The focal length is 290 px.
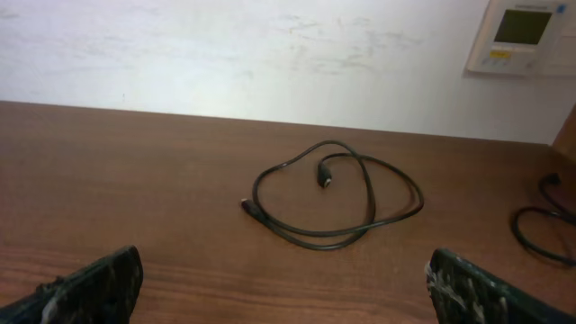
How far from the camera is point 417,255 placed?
13.01 inches

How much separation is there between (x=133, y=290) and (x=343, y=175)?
1.310 ft

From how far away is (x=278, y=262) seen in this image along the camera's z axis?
0.31 m

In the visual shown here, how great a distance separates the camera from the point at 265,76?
580mm

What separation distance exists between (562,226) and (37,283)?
0.62 metres

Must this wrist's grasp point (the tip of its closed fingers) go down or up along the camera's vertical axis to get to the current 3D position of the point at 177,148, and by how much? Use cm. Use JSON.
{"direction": "up", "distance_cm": 5.7}

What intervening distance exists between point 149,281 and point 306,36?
467mm

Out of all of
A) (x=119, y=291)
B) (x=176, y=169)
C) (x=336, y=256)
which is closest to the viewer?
(x=119, y=291)

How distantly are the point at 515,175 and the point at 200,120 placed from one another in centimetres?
60.1

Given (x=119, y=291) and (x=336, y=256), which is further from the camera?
(x=336, y=256)

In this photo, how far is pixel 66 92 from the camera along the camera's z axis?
24.09 inches

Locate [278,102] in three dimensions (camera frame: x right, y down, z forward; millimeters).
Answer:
(-14, -121, 606)

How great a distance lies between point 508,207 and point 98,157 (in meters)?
0.63

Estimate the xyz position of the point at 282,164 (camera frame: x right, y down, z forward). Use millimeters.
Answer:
(-5, 6, 474)

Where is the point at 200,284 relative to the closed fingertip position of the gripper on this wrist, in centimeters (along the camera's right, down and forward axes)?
(-8.1, 8.4, 18.3)

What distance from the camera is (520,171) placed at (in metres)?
0.52

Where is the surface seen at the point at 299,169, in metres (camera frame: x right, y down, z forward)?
(0.022, 0.014, 0.471)

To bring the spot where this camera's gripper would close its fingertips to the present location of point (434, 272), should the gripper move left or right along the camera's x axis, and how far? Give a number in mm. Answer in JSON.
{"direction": "right", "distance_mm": 48}

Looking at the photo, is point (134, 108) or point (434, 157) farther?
point (134, 108)

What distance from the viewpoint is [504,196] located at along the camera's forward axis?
1.463 feet

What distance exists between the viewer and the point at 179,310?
0.835 feet

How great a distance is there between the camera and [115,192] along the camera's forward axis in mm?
389

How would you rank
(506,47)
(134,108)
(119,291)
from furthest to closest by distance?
1. (134,108)
2. (506,47)
3. (119,291)

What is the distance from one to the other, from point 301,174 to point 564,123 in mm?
586

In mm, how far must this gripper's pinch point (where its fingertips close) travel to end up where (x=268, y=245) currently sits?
242

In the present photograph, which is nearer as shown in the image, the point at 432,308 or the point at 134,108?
the point at 432,308

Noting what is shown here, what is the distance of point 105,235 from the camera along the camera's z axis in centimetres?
32.3
